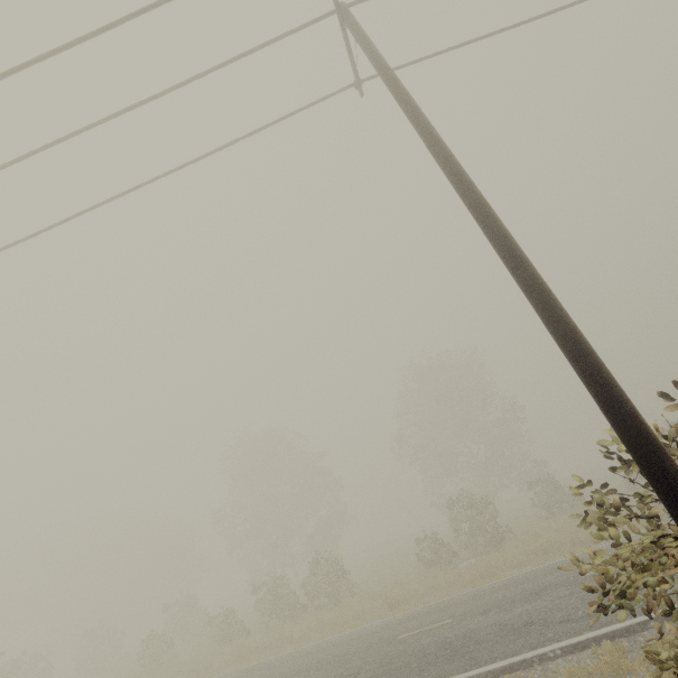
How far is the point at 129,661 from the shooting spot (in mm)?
26356

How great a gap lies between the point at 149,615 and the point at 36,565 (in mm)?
17989

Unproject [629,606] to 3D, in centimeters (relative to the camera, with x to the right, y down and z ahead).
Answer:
(298, 275, 362)

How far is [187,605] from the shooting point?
27.2 m

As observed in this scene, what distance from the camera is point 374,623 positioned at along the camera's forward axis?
13971 mm

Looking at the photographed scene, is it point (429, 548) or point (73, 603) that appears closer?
point (429, 548)

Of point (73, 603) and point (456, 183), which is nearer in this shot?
point (456, 183)

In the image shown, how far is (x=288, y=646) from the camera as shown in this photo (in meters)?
15.9

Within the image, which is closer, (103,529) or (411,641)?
(411,641)

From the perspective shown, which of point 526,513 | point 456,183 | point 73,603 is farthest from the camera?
point 73,603

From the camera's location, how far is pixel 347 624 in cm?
1584

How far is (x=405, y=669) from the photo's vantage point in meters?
8.70

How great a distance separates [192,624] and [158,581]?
2244cm

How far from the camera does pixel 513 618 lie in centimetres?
934

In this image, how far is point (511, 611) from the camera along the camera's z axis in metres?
9.83

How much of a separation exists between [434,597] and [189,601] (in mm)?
22806

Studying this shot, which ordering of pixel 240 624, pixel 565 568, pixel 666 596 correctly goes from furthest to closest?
pixel 240 624, pixel 565 568, pixel 666 596
